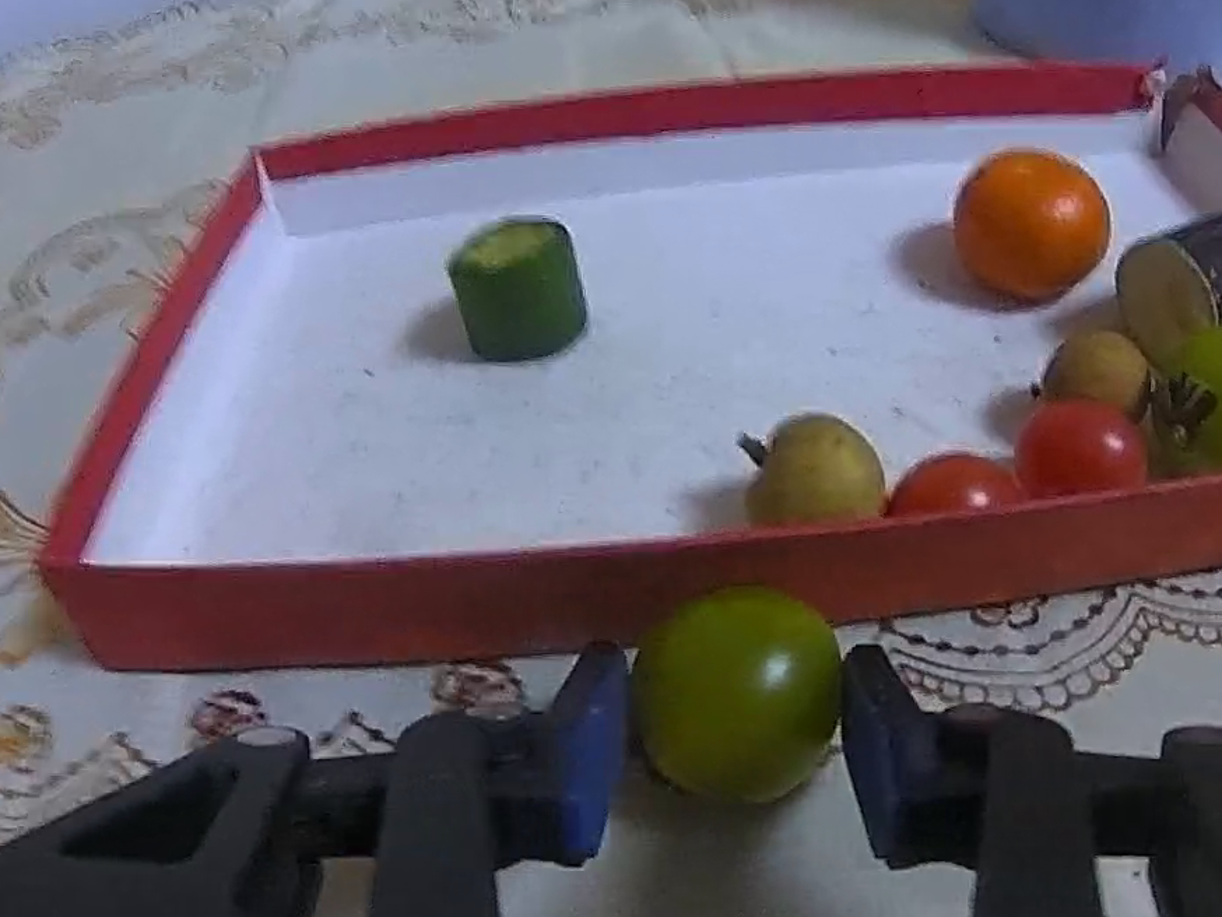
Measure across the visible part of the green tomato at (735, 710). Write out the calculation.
True size ≈ 3.4 cm
Edges: (733, 800), (739, 589)
Apparent size = √((739 - 733)² + (800 - 589)²) = 211 px
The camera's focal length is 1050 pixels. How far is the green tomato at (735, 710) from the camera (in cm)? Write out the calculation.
Distance from the camera = focal length × true size / apparent size = 1050 × 3.4 / 211 = 16.9 cm
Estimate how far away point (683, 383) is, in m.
0.26
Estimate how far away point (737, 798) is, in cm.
15.9
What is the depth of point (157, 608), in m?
0.18
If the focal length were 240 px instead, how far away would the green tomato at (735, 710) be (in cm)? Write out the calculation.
Distance from the camera = focal length × true size / apparent size = 240 × 3.4 / 211 = 3.9 cm
